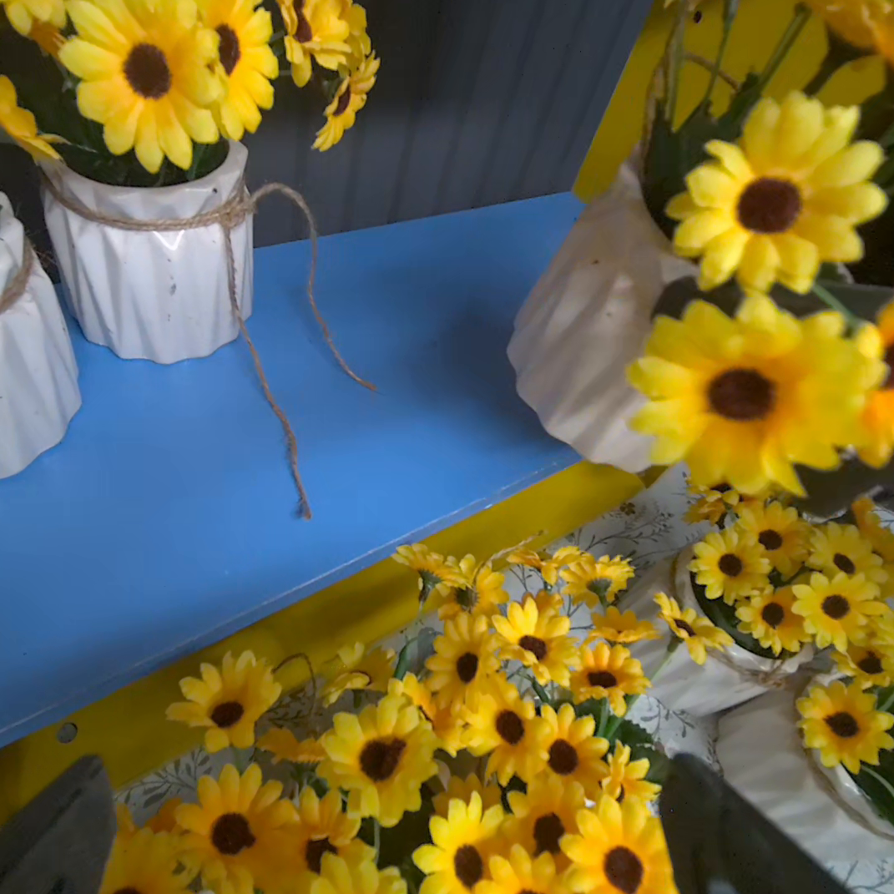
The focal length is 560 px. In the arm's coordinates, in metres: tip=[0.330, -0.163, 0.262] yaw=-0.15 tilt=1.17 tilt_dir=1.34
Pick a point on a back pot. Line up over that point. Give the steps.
Back pot: at (156, 267)
Where the gripper would land: (329, 852)
Gap right in the image ~ -0.089 m
Gap up in the image ~ 0.189 m
Image right, in the arm's axes = (cos(yaw), sin(yaw)) = (cos(-0.15), sin(-0.15)) = (0.989, -0.149)
Image up, in the arm's axes = (-sin(yaw), cos(yaw)) = (0.149, 0.989)
Move = gap right * image right + gap up * image up = -0.089 * (0.989, -0.149) + 0.189 * (0.149, 0.989) = (-0.060, 0.200) m
Goal = tip + move = (0.330, -0.163) + (-0.060, 0.200) = (0.270, 0.037) m
Length of the move = sqrt((-0.060)**2 + 0.200**2) = 0.209 m
Lined up to begin with (within 0.02 m)? 0.209 >= 0.02, so no
